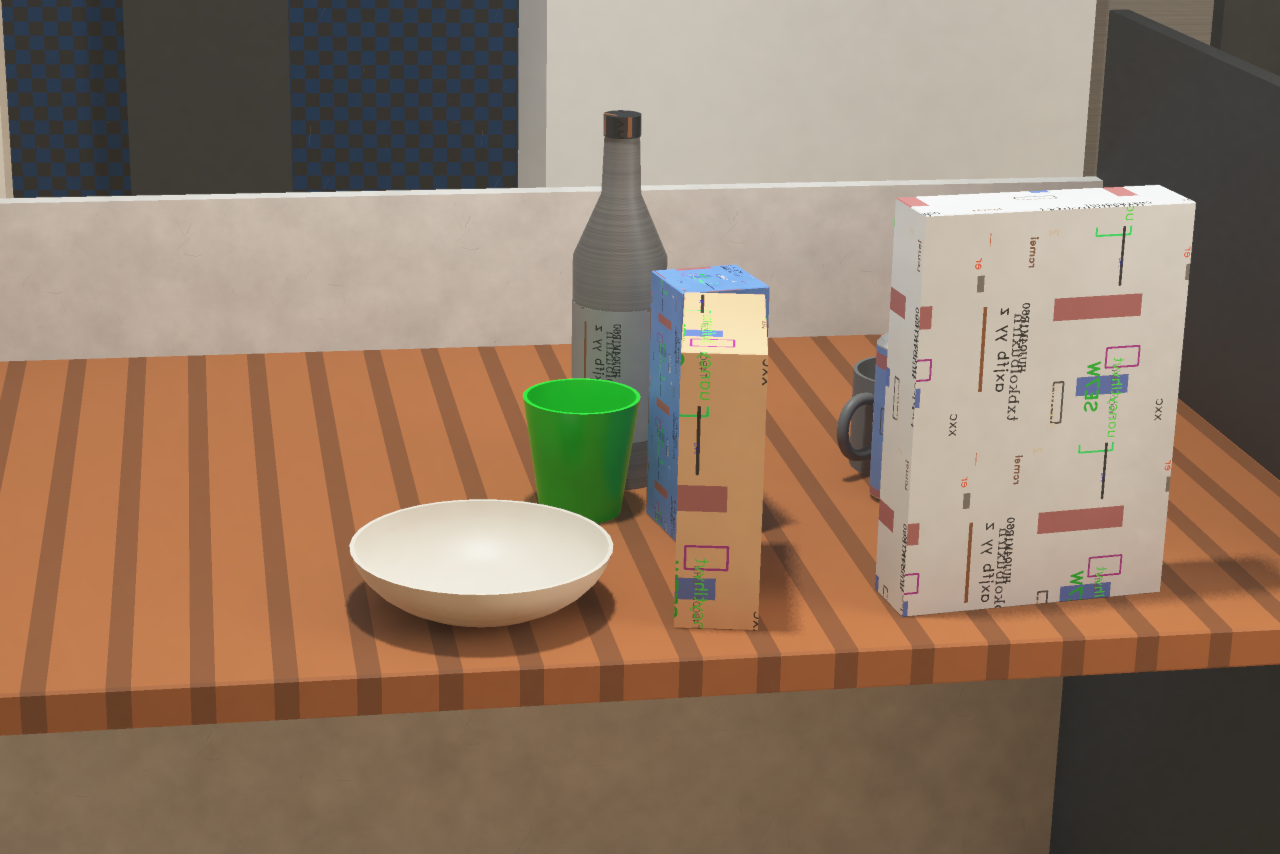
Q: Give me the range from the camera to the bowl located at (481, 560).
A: About 6.0 feet.
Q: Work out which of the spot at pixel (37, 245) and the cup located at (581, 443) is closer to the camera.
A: The cup located at (581, 443).
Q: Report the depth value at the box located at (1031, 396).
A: About 5.7 feet.
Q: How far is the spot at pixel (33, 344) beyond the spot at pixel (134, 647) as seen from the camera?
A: About 2.0 feet.
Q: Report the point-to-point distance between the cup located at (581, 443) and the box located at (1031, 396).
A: About 1.2 feet.
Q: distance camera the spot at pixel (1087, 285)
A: About 5.7 feet.
